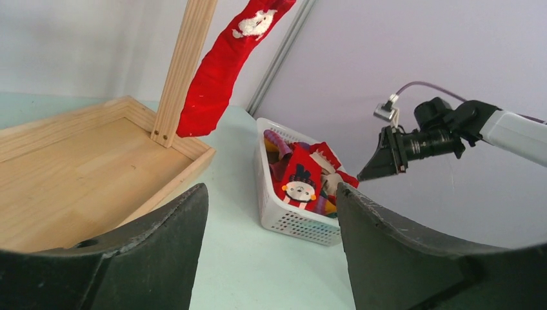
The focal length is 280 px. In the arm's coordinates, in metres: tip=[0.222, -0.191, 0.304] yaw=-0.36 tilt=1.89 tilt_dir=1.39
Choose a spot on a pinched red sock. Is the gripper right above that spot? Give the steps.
Pinched red sock: pixel (249, 27)
Going straight down, the gripper lands: below the picture
Offset right in the picture ≈ -0.051 m
Offset up in the picture ≈ 0.206 m
Picture right, in the arm's axes = (cos(yaw), sin(yaw)) = (cos(-0.36), sin(-0.36)) = (0.936, -0.352)
Picture up, in the arm's axes = (-sin(yaw), cos(yaw)) = (0.352, 0.936)
Move = offset right · picture right + offset up · picture up = -0.051 · (0.936, -0.352) + 0.206 · (0.352, 0.936) = (0.025, 0.211) m
New position = tip + move = (0.222, -0.191) + (0.025, 0.211) = (0.247, 0.020) m
Length of the move = √(0.025² + 0.211²) = 0.212 m
Lined up (within 0.02 m)? 0.212 ≥ 0.02, so no
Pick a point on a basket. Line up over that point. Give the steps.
Basket: pixel (288, 219)
Going straight down, the gripper lands: below the picture
Offset right in the picture ≈ 0.161 m
Offset up in the picture ≈ 0.286 m
Picture right, in the arm's axes = (cos(yaw), sin(yaw)) = (cos(-0.36), sin(-0.36)) = (0.936, -0.352)
Picture up, in the arm's axes = (-sin(yaw), cos(yaw)) = (0.352, 0.936)
Move = offset right · picture right + offset up · picture up = 0.161 · (0.936, -0.352) + 0.286 · (0.352, 0.936) = (0.251, 0.211) m
New position = tip + move = (0.222, -0.191) + (0.251, 0.211) = (0.473, 0.020) m
Length of the move = √(0.251² + 0.211²) = 0.328 m
Lined up before moving (within 0.02 m)? 0.328 ≥ 0.02, so no
